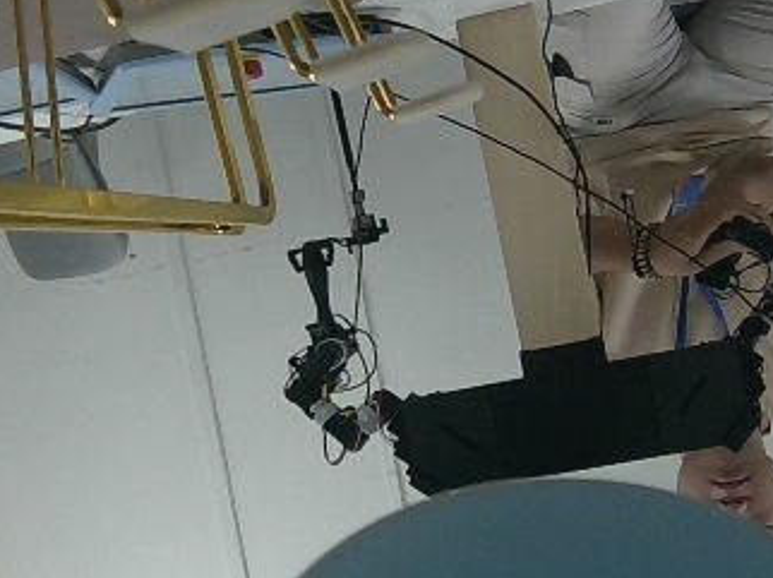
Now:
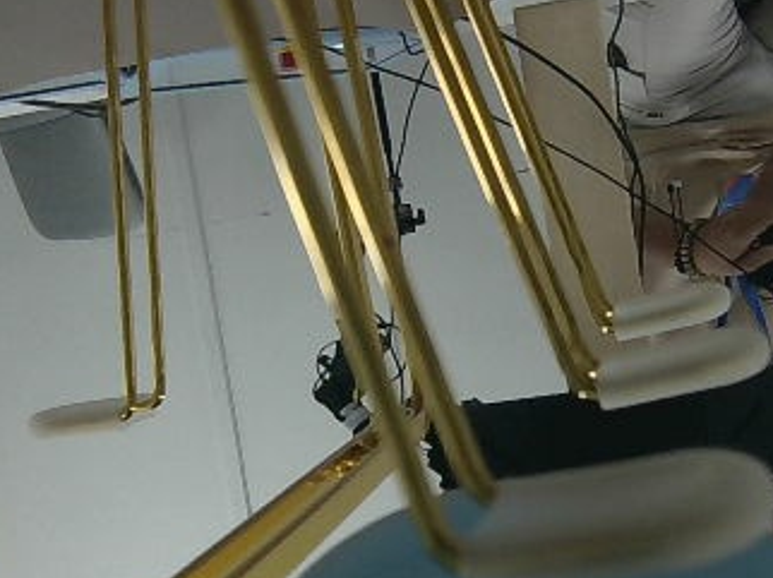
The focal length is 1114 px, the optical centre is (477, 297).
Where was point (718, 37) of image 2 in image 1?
[658, 43]
